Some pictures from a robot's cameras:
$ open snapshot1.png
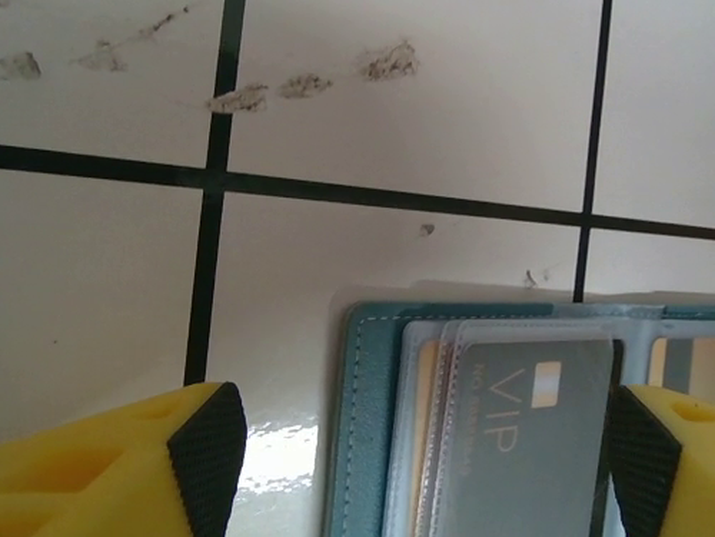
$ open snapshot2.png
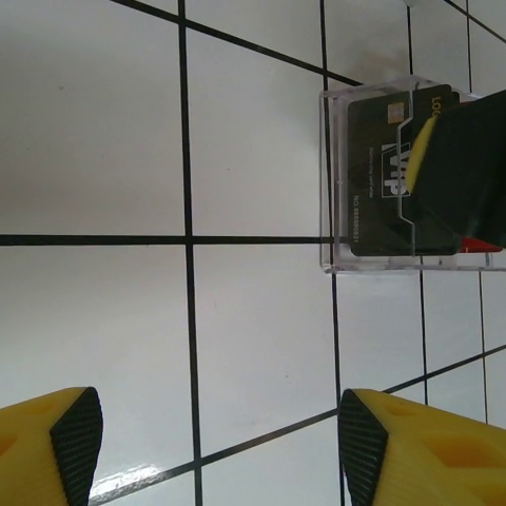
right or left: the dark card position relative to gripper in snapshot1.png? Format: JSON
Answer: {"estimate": "right"}
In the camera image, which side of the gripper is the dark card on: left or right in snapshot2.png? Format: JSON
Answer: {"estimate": "right"}
